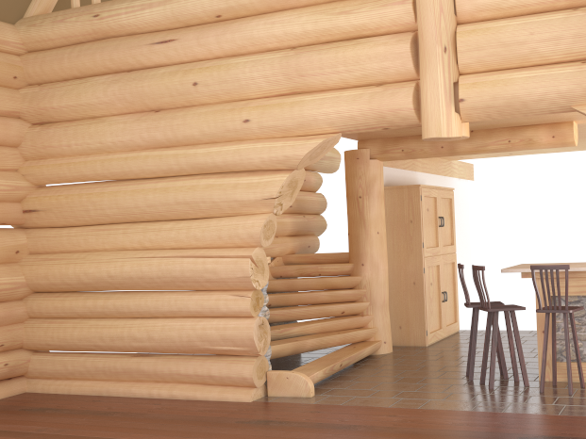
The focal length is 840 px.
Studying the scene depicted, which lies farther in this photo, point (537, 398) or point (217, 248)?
point (217, 248)

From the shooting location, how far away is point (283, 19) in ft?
28.6

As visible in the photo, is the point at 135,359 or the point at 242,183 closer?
the point at 242,183

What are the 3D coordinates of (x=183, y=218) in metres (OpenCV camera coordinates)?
(-1.21, -0.01, 9.40)

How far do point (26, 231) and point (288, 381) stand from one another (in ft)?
12.5

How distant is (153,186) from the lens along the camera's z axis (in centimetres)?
944

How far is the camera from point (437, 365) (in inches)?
411

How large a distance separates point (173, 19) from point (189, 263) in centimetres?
269

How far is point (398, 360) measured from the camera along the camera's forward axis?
1107 centimetres

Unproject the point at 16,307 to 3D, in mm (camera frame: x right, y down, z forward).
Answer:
(-3258, 1045, 10051)

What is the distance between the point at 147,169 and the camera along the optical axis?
9449 mm

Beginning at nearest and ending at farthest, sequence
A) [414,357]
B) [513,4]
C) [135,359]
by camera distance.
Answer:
1. [513,4]
2. [135,359]
3. [414,357]

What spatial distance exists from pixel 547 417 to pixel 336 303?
15.2ft

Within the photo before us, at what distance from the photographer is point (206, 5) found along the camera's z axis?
9084 millimetres

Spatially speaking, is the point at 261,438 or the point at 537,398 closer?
the point at 261,438

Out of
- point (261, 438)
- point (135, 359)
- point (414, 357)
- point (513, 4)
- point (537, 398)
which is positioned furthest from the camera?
point (414, 357)

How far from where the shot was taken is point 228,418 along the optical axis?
8.02 meters

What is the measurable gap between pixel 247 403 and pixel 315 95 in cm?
326

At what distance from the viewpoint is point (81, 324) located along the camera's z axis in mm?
9837

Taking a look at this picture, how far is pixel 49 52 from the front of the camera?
10.1 m

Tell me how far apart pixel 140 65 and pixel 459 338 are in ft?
21.5

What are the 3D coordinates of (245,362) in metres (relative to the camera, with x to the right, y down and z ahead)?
(-0.50, 1.52, 8.89)

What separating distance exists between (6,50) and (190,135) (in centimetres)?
269
